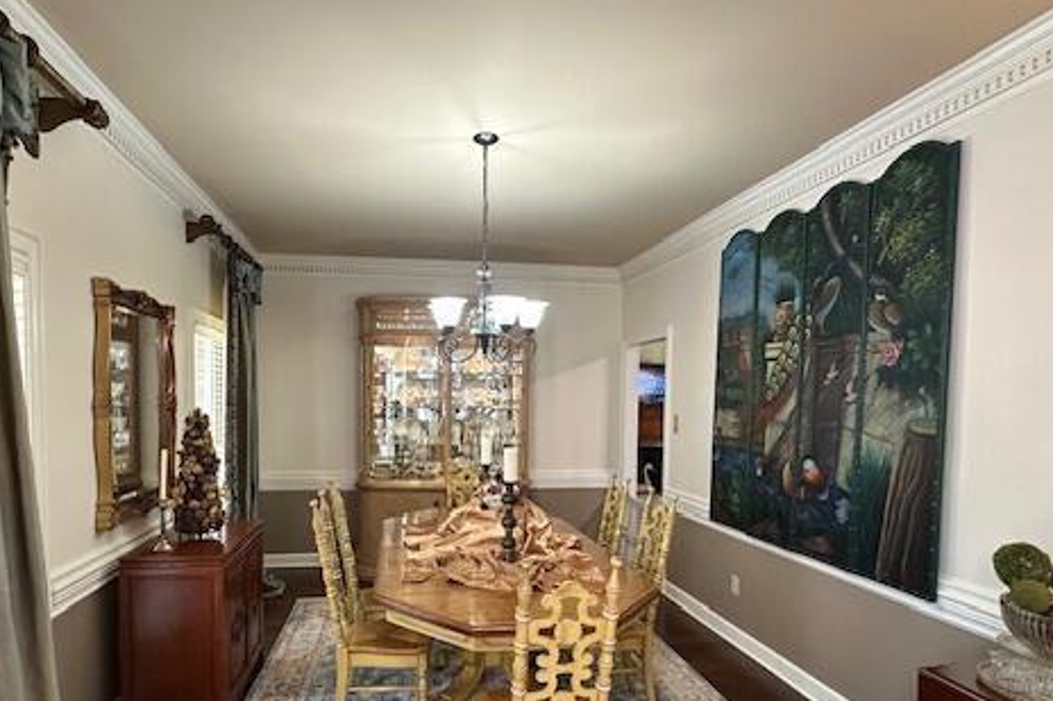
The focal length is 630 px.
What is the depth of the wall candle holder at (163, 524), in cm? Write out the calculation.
Edges: (168, 499), (161, 552)
Actual size ≈ 26.1 cm
Apparent size = √((168 - 161)² + (552 - 499)²) = 53 px
Depth = focal length × actual size / apparent size = 630 × 26.1 / 53 = 310.2 cm
